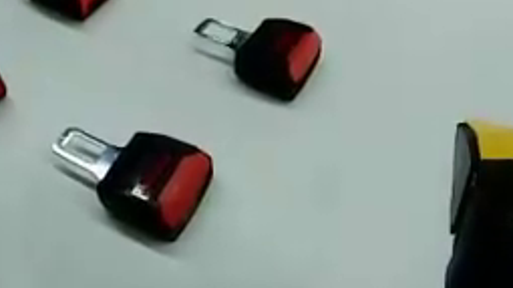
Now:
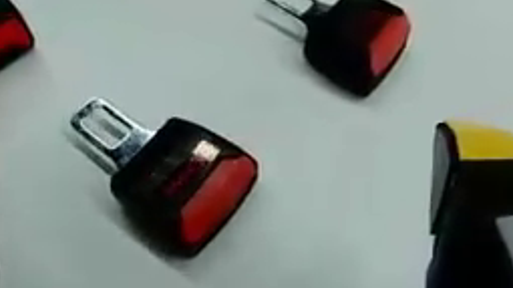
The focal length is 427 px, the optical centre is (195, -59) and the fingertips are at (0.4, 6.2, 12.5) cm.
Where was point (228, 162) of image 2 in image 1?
[188, 159]
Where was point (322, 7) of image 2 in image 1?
[245, 34]
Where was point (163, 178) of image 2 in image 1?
[139, 179]
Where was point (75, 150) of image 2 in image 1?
[59, 172]
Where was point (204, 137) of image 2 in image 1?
[166, 143]
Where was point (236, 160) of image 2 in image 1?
[195, 157]
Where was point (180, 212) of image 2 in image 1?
[158, 201]
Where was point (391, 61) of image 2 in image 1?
[308, 69]
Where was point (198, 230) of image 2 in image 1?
[175, 216]
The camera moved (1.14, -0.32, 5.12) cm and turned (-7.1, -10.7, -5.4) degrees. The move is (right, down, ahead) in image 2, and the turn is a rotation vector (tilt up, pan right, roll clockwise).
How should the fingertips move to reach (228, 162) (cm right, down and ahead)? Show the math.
Match in image 1: (188, 159)
Lens distortion: large, but it mostly cancels out here
Corrected for the turn = (188, 159) rotated by (7.1, 10.7, 5.4) degrees = (249, 100)
Shift in y = 100 − 162 = -62 px
Pixels from centre = 100 − (-59) = 159 px
Depth = (focal length × move down − pixels from centre × move ahead) ÷ shift = (427 × (-0.32) − 159 × 5.12) ÷ (-62) = (-136.64 − 814.08) ÷ (-62) = -950.72 ÷ (-62) = 15.3 cm
Right of the camera ≈ 1.3 cm
Down from the camera ≈ 8.7 cm
From the fingertips = (right, down, depth) − fingertips = (1.3, 8.7, 15.3) − (0.4, 6.2, 12.5) = (0.9, 2.5, 2.8) cm
Is that point where the fingertips would close? no
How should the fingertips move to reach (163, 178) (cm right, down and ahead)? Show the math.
Match in image 1: (139, 179)
Lens distortion: large, but it mostly cancels out here
Corrected for the turn = (139, 179) rotated by (7.1, 10.7, 5.4) degrees = (202, 110)
Shift in y = 110 − 178 = -68 px
Pixels from centre = 110 − (-59) = 169 px
Depth = (focal length × move down − pixels from centre × move ahead) ÷ shift = (427 × (-0.32) − 169 × 5.12) ÷ (-68) = (-136.64 − 865.28) ÷ (-68) = -1001.92 ÷ (-68) = 14.7 cm
Right of the camera ≈ -1.2 cm
Down from the camera ≈ 9.2 cm
From the fingertips = (right, down, depth) − fingertips = (-1.2, 9.2, 14.7) − (0.4, 6.2, 12.5) = (-1.6, 3.0, 2.2) cm
Is that point where the fingertips would close? no
